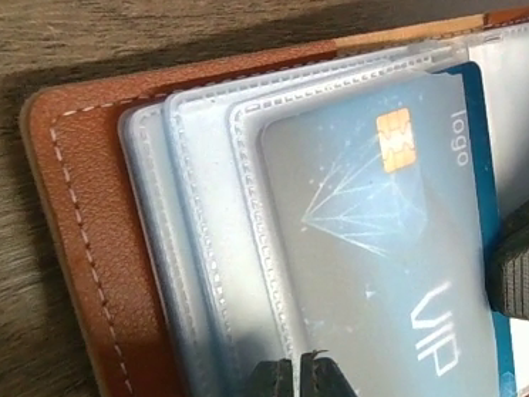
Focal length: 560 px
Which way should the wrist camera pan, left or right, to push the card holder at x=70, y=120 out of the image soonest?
Right.

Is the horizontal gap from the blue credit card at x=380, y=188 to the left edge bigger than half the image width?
Yes.

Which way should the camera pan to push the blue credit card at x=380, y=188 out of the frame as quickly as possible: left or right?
Left.

